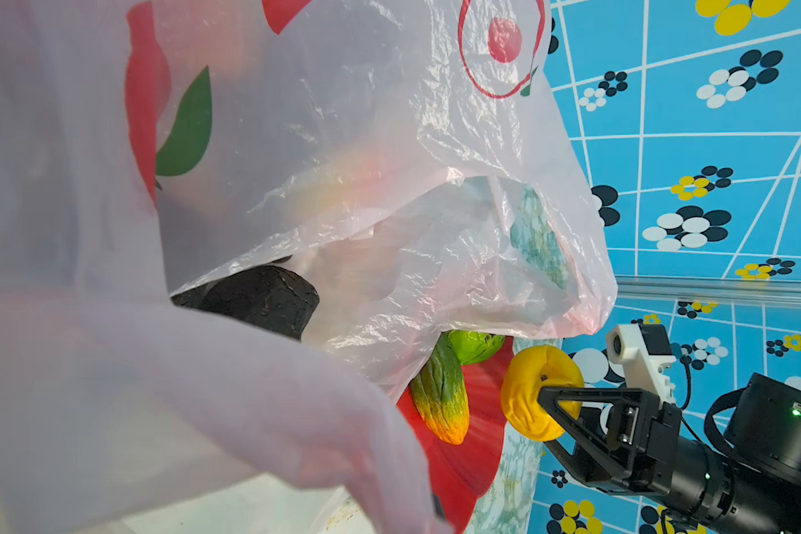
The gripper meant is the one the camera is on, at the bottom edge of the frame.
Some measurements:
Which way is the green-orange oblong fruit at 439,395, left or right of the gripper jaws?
right
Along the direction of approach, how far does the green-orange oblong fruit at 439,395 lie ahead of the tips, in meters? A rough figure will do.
0.22 m
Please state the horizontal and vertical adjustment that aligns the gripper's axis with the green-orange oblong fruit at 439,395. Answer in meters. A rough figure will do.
right 0.03 m; down 0.15 m
